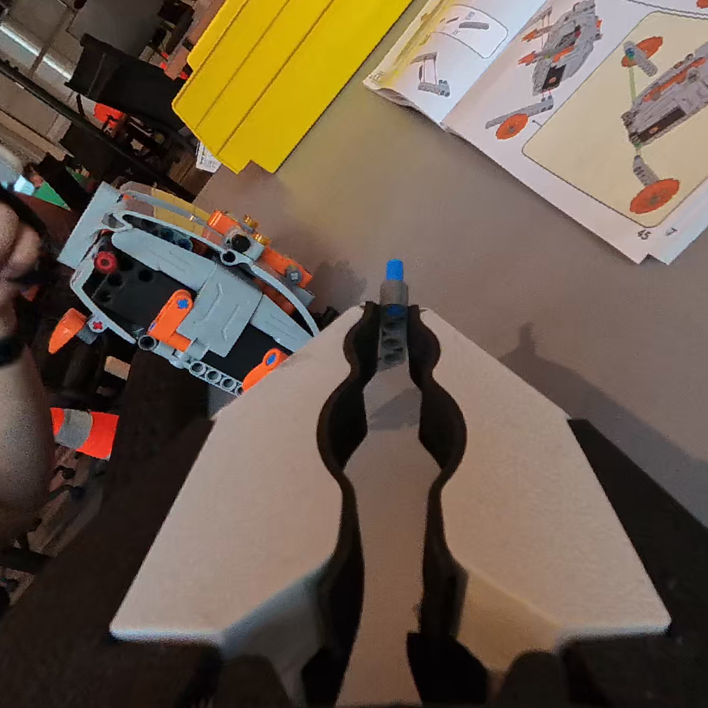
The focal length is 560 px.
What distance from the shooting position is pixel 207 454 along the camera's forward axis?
0.298 feet

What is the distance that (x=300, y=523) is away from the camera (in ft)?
0.26

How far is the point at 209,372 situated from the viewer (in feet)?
0.87

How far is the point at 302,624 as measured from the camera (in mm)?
70

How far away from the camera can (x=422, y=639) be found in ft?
0.53

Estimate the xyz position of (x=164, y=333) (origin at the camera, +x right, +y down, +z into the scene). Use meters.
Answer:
(-0.078, -0.008, 0.245)

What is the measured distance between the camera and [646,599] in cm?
6.4

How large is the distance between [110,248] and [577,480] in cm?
20.8

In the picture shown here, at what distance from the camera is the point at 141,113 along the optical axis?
219.0 centimetres

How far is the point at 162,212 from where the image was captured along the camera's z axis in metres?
0.24

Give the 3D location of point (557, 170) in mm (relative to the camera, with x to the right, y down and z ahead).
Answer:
(80, -72, 215)

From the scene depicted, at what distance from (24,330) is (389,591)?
40.6 centimetres

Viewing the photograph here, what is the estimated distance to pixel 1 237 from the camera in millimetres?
381

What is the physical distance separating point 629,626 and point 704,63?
198 millimetres

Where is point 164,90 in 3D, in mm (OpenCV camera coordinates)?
(-662, -943, 2102)
